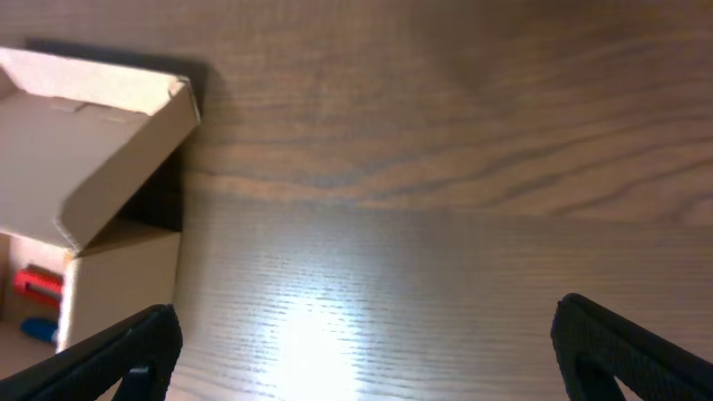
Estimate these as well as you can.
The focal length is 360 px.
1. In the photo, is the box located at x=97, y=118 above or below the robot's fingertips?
Above.
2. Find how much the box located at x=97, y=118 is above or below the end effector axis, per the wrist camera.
0.6 cm up.
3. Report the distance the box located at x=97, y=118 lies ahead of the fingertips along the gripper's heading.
23.9 cm.
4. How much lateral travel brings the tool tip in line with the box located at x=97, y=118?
22.4 cm left.
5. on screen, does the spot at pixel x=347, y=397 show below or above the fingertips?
Below.
